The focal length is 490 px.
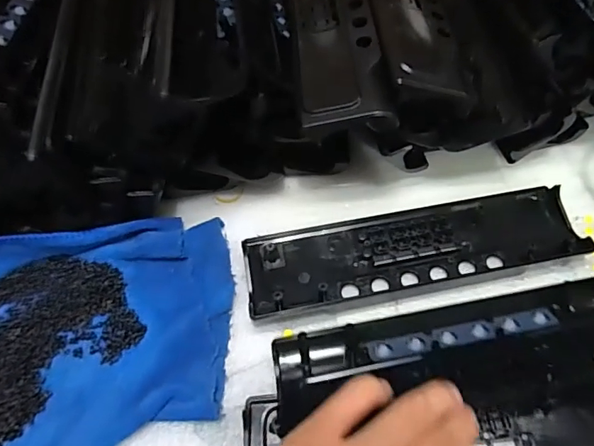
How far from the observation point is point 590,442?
0.961 feet

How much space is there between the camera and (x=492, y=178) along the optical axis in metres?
0.402

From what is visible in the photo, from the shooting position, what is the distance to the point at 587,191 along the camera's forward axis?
0.390 metres

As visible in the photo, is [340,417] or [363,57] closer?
[340,417]

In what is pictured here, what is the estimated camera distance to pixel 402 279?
1.164 ft

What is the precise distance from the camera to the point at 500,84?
0.386 m

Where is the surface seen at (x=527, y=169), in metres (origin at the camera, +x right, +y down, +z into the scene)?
(0.201, -0.048, 0.408)

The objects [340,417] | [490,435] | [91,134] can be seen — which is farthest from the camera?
[91,134]

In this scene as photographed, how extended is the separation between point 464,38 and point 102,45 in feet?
0.971

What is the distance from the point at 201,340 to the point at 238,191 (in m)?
0.126

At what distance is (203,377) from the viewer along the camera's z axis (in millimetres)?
325

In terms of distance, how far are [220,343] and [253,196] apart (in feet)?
0.398

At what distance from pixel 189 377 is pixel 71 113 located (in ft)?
0.605

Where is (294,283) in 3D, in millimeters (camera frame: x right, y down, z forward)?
(0, 41, 358)

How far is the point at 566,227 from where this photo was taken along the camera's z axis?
36.9 centimetres

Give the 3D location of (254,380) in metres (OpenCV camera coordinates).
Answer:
(-0.025, 0.097, 0.330)

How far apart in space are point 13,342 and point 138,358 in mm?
83

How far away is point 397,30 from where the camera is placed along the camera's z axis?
1.097 ft

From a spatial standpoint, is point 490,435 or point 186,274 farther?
point 186,274

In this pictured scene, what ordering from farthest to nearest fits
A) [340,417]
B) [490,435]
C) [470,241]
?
[470,241], [490,435], [340,417]

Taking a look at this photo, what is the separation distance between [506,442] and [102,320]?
266 mm

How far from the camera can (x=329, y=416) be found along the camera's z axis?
23.0 cm

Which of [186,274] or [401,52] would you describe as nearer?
[401,52]
